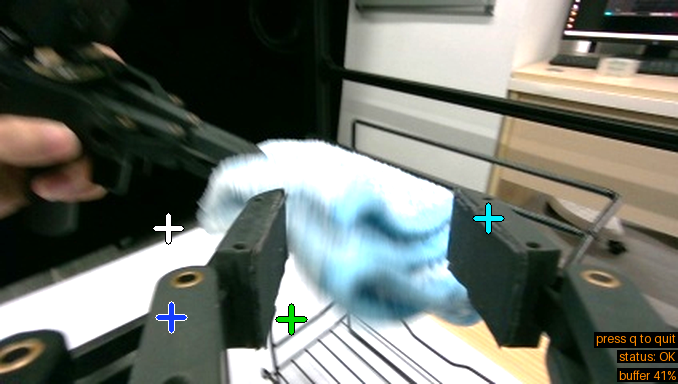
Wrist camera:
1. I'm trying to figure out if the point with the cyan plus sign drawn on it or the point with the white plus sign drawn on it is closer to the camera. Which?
It's the point with the cyan plus sign drawn on it.
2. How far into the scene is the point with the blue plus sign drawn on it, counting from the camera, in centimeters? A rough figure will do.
Estimated at 6 cm.
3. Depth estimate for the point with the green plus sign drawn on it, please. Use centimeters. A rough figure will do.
Roughly 44 cm.
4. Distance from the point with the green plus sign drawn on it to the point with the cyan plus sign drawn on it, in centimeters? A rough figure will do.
Somewhere around 40 cm.
